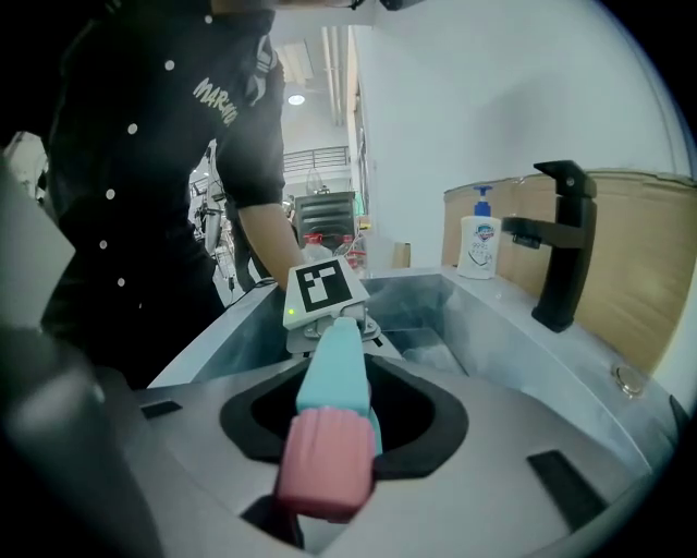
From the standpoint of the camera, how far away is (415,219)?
83.3 centimetres

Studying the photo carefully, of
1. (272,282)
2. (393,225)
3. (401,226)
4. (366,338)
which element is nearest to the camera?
(366,338)

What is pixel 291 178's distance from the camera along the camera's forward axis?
197.83 inches

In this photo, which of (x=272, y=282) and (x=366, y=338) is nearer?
(x=366, y=338)

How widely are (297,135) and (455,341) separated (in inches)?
259.44

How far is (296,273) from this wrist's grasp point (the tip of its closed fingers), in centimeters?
10.6

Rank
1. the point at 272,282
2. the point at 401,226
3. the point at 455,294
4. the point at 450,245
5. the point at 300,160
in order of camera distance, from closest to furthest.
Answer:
the point at 455,294 → the point at 272,282 → the point at 450,245 → the point at 401,226 → the point at 300,160

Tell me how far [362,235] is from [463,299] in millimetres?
1014

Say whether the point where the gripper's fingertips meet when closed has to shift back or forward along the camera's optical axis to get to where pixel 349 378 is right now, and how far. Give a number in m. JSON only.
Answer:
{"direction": "back", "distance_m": 0.036}

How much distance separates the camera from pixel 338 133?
4282mm

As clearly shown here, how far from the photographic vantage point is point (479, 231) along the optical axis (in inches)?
9.66

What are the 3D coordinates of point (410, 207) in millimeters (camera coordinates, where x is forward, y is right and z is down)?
(887, 376, -402)

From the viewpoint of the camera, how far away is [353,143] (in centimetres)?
411.3

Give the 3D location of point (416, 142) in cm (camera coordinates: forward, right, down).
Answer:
(66.9, 36.3, -68.8)

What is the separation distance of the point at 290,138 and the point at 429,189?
611.1 centimetres

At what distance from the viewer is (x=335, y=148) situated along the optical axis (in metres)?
4.48

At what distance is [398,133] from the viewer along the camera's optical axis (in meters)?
0.84

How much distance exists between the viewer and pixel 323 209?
131.0cm

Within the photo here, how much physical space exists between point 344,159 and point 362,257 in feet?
16.72

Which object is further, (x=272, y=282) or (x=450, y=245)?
(x=450, y=245)

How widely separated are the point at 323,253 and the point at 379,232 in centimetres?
84.8

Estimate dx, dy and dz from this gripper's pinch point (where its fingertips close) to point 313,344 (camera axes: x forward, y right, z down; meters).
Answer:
(0.060, -0.028, 0.021)

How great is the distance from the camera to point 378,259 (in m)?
1.20

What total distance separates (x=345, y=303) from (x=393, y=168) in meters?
1.25

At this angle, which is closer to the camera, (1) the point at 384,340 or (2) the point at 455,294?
(1) the point at 384,340

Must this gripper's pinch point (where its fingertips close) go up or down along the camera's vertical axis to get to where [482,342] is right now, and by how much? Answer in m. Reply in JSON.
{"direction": "down", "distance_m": 0.046}

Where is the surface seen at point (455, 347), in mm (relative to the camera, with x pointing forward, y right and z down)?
(264, 208, 135)
